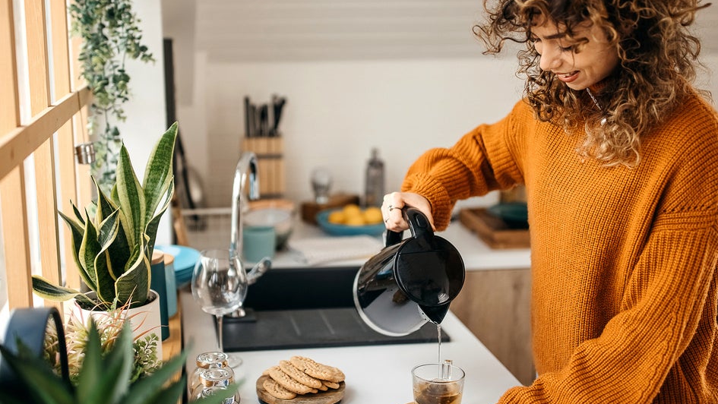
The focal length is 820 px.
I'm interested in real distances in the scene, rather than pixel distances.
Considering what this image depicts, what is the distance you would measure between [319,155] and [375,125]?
0.92ft

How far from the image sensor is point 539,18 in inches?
52.5

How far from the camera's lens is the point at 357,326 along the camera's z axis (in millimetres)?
2059

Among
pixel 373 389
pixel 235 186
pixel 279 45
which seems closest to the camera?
pixel 373 389

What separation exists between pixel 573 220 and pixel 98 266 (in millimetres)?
881

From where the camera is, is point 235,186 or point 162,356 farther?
point 235,186

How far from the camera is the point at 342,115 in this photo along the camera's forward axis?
361cm

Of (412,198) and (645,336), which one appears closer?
(645,336)

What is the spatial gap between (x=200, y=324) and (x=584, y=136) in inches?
41.9

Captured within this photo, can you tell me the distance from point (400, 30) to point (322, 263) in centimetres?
126

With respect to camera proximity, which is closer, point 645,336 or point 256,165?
point 645,336

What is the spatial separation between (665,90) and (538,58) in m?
0.30

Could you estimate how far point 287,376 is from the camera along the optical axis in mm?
1590

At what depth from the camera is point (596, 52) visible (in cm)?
134

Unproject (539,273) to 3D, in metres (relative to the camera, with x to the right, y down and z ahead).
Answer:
(0.36, 0.14, 1.65)

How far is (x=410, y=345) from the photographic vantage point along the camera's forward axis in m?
1.95

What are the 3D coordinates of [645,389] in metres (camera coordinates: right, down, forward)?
(0.45, 0.29, 1.30)

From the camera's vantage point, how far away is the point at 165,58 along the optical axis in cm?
249

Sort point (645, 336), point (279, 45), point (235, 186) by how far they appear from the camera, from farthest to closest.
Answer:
point (279, 45) > point (235, 186) > point (645, 336)

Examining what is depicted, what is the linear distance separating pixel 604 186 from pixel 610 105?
0.46 feet

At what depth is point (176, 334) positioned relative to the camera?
6.13 feet

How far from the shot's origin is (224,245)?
292 cm

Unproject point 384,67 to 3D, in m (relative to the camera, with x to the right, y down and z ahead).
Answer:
(0.11, -0.59, 3.62)
